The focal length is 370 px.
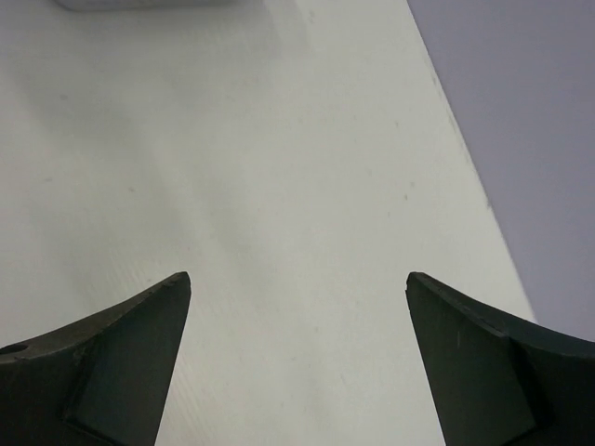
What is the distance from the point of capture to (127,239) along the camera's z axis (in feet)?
0.953

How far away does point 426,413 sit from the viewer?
0.449 metres

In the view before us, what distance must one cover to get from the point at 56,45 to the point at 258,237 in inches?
9.02

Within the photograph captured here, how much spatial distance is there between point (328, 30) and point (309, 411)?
458mm

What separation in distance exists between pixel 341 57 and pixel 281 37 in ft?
0.312

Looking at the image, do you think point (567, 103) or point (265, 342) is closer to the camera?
point (265, 342)

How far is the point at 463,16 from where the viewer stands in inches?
21.33

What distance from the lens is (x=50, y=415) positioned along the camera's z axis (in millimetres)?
67

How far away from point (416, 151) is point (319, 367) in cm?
34.0

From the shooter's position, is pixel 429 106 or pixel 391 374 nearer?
pixel 391 374

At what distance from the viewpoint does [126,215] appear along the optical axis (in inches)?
11.56

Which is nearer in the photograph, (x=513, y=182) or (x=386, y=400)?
(x=386, y=400)

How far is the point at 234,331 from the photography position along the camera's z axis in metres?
0.327

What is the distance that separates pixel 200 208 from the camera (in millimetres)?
331

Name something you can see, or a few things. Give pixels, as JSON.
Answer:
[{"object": "bin", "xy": [140, 5]}]

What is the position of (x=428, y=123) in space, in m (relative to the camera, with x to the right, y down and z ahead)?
(0.199, -0.162, 0.575)

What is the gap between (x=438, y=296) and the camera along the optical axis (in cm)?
11.7

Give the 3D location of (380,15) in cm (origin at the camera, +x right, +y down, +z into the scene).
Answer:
(12.1, -32.3, 55.6)
